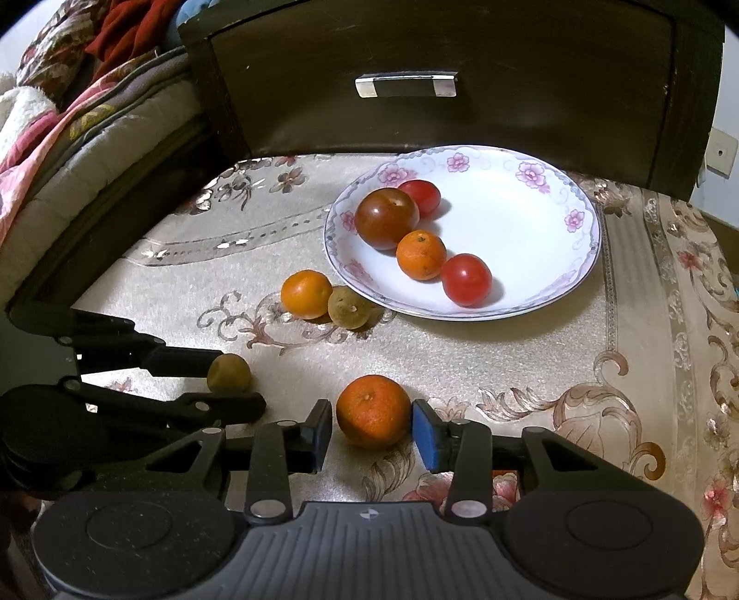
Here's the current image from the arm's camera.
Give your best guess for how wide the large dark tomato at (386,217) is. A rough figure will do. Reply in plain English.
For the large dark tomato at (386,217), the width is 0.04 m.

Please tell me the depth of the large dark tomato at (386,217) as seen from the camera. A rough figure will do. Reply in plain English.
Relative to the camera, the large dark tomato at (386,217) sits at a depth of 0.20 m.

How far away from the viewer does the white floral plate sit? A rough figure will do. Reply in plain English.
The white floral plate appears at a camera distance of 0.23 m.

